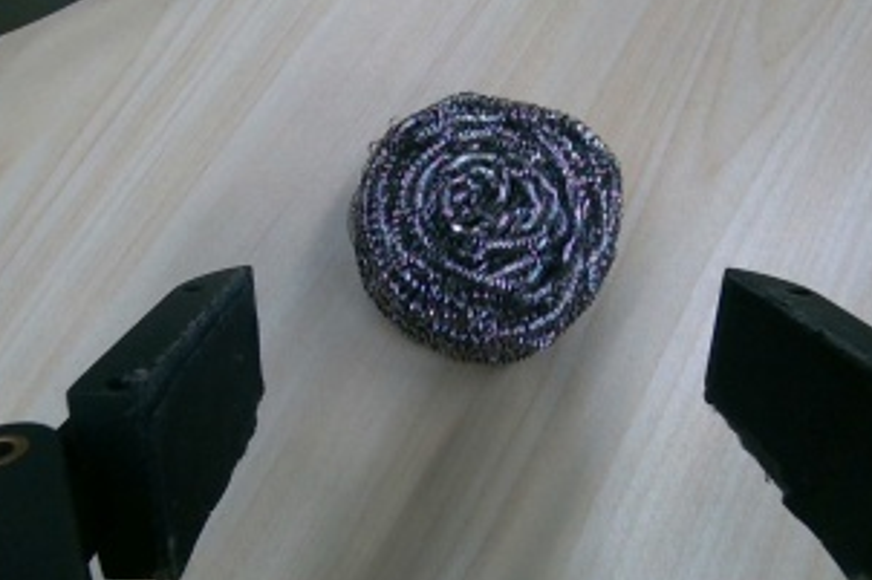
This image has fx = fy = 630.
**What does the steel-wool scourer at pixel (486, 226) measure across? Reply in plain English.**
The width of the steel-wool scourer at pixel (486, 226) is 0.054 metres.

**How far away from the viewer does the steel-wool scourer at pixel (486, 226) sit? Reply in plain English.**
The steel-wool scourer at pixel (486, 226) has a depth from the camera of 0.122 metres.

